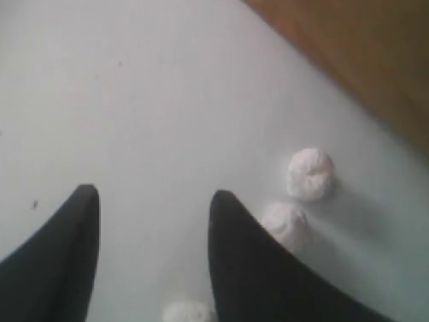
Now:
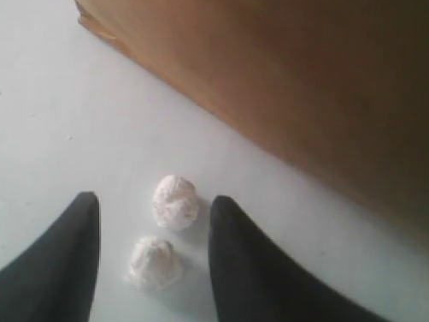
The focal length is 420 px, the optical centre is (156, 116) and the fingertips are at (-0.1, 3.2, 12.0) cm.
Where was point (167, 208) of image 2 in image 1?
[307, 180]
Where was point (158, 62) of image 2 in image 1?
[306, 32]
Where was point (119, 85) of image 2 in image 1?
[257, 50]
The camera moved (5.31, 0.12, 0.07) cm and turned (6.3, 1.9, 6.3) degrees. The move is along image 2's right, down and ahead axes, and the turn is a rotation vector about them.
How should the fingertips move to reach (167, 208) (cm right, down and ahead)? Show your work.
Same point in image 1: (307, 180)
Lens distortion: small
With the camera's turn undone = (307, 180) rotated by (-6.3, -1.9, -6.3) degrees = (303, 211)
Parallax in x = 303 − 167 = 136 px
Pixels from centre = 303 − 156 = 147 px
Depth = (focal length × move right − pixels from centre × move ahead) ÷ parallax = (420 × 5.31 − 147 × 0.07) ÷ 136 = (2230.2 − 10.29) ÷ 136 = 2219.91 ÷ 136 = 16.3 cm
Right of the camera = (x − centre x) × depth ÷ focal length = (167 − 156) × 16.3 ÷ 420 = 0.4 cm
Down from the camera = (y − centre y) × depth ÷ focal length = (208 − 116) × 16.3 ÷ 420 = 3.6 cm
From the fingertips = (right, down, depth) − fingertips = (0.4, 3.6, 16.3) − (-0.1, 3.2, 12.0) = (0.5, 0.4, 4.3) cm
If I closed now, would that point be between the fingertips? no
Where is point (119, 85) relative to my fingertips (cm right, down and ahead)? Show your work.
Same point in image 1: (257, 50)
Lens distortion: small
With the camera's turn undone = (257, 50) rotated by (-6.3, -1.9, -6.3) degrees = (236, 87)
Parallax in x = 236 − 119 = 117 px
Pixels from centre = 236 − 156 = 80 px
Depth = (focal length × move right − pixels from centre × move ahead) ÷ parallax = (420 × 5.31 − 80 × 0.07) ÷ 117 = (2230.2 − 5.6) ÷ 117 = 2224.6 ÷ 117 = 19.0 cm
Right of the camera = (x − centre x) × depth ÷ focal length = (119 − 156) × 19.0 ÷ 420 = -1.7 cm
Down from the camera = (y − centre y) × depth ÷ focal length = (85 − 116) × 19.0 ÷ 420 = -1.4 cm
From the fingertips = (right, down, depth) − fingertips = (-1.7, -1.4, 19.0) − (-0.1, 3.2, 12.0) = (-1.6, -4.6, 7.0) cm
If I closed now, would that point be between the fingertips? no
